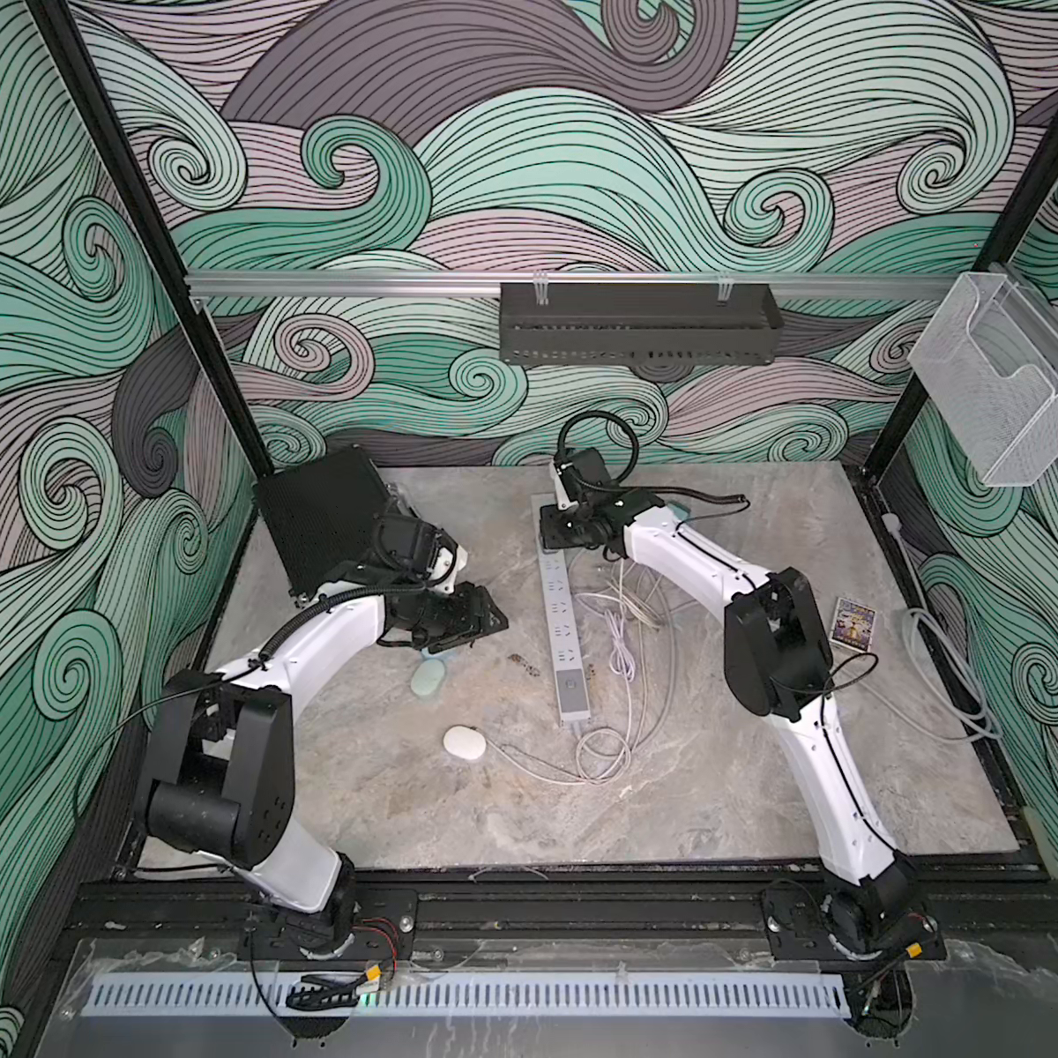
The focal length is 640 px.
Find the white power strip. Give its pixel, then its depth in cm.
(571, 672), 93.4 cm
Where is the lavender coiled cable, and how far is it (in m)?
(622, 659), 0.952 m
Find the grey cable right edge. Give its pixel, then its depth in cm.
(948, 690), 96.2 cm
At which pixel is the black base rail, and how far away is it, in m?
(900, 923), 0.685 m
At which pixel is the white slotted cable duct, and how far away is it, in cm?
(109, 998), 70.7 cm
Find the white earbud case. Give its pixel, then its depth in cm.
(465, 741), 87.6 cm
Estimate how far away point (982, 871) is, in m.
0.816
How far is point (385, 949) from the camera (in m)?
0.725
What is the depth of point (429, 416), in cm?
120.5
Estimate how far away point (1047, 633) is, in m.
0.862
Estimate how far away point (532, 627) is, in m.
1.015
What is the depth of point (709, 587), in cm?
65.6
